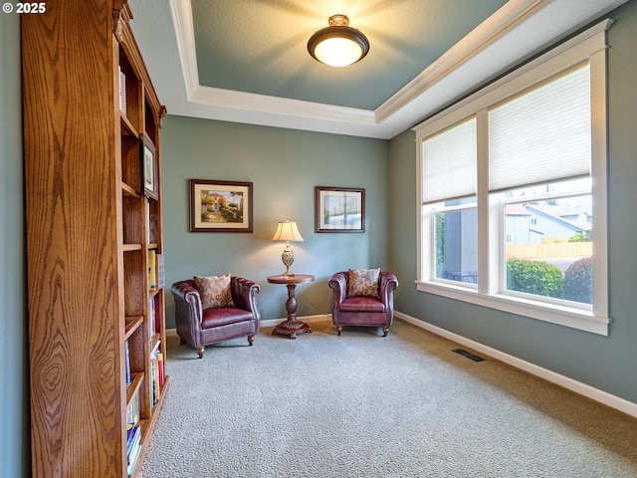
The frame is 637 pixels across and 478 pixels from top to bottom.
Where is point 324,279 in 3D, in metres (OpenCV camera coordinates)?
(0.10, 0.60, 4.63)

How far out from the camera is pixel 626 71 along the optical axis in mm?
2117

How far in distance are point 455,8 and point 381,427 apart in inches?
119

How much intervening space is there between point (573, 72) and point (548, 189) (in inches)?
36.5

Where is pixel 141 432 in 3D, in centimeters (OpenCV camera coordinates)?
(-105, 115, 185)

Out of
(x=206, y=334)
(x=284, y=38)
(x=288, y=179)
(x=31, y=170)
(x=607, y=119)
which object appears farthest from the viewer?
(x=288, y=179)

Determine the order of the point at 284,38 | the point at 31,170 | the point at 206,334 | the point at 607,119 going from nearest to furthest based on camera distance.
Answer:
the point at 31,170 → the point at 607,119 → the point at 284,38 → the point at 206,334

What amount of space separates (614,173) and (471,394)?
191 cm

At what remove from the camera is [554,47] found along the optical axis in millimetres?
2523

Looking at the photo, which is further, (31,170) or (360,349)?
(360,349)

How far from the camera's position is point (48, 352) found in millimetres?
1316

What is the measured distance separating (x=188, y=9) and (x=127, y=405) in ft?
8.87

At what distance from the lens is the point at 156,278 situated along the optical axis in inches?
92.9

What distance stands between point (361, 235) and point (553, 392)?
2.97m

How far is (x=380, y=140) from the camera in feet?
16.2

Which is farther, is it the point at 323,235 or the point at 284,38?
the point at 323,235

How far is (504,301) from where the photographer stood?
300cm

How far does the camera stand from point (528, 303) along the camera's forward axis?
9.12ft

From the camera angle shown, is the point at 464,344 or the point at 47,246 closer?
the point at 47,246

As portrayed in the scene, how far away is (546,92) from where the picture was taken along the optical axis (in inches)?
104

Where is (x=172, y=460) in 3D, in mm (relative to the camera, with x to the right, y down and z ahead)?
(-805, 1222, 1709)

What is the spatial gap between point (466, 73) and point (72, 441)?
12.8 ft

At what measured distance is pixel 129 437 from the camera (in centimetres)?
160
